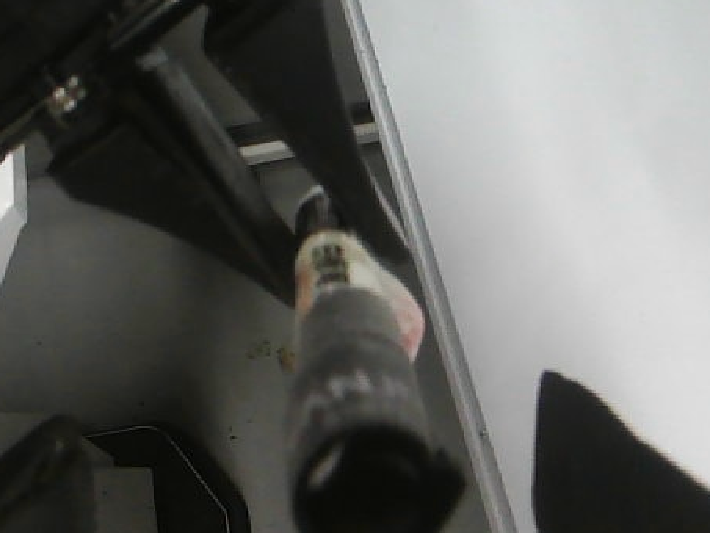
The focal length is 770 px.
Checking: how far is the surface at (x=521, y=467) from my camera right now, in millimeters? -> 430
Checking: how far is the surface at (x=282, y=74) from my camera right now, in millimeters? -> 150
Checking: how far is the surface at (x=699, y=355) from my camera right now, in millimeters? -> 349
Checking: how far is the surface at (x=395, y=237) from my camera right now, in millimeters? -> 188
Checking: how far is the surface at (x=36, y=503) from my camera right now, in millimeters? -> 90
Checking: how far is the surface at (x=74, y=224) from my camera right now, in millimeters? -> 1245
